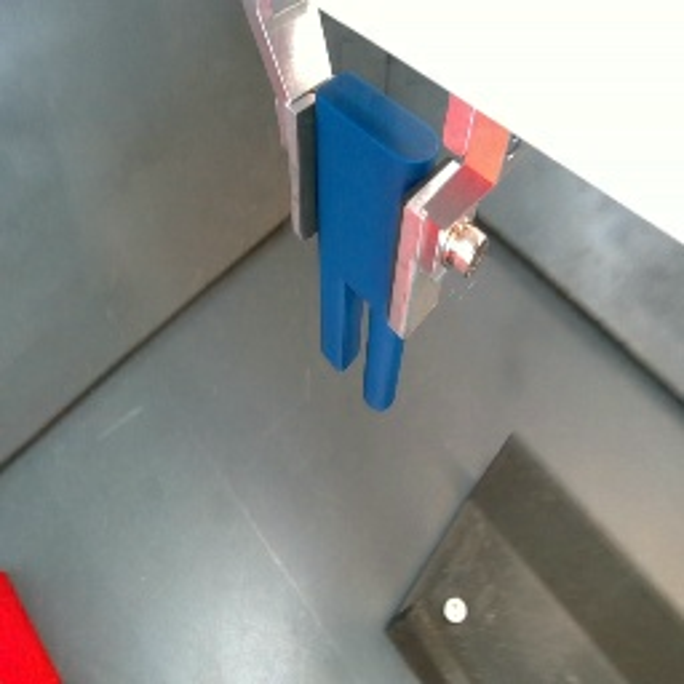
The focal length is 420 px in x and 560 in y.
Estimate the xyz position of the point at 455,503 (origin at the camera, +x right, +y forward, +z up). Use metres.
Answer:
(0.076, 0.261, -0.074)

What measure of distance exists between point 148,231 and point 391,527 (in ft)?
0.707

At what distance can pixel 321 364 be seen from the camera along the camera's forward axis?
29.5 cm

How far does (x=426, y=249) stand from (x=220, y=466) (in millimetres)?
200

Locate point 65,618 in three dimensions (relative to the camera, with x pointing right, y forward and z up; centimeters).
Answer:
(-14.8, 22.9, -11.3)

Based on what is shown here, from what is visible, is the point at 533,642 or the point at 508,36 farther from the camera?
the point at 533,642

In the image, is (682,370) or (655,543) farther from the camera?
(682,370)

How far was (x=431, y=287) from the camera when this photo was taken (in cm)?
12.9

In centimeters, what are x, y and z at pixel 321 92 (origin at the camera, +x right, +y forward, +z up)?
(-0.4, 12.4, 5.6)

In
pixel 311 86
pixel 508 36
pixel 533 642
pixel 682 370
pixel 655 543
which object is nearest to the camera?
pixel 508 36

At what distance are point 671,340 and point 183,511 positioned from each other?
1.098 ft

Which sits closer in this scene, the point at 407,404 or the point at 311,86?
the point at 311,86

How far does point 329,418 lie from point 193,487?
9.2cm

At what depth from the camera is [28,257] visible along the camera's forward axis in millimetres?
248

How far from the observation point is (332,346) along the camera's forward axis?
184 mm

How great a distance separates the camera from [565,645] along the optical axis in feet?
0.740

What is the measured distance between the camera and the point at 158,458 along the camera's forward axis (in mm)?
265

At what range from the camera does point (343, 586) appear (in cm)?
24.0

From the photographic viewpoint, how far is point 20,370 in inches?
9.92

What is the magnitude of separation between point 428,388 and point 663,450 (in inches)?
6.29

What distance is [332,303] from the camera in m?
0.171

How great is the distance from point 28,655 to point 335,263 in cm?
21.0

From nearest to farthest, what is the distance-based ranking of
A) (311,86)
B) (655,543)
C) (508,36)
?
(508,36) < (311,86) < (655,543)
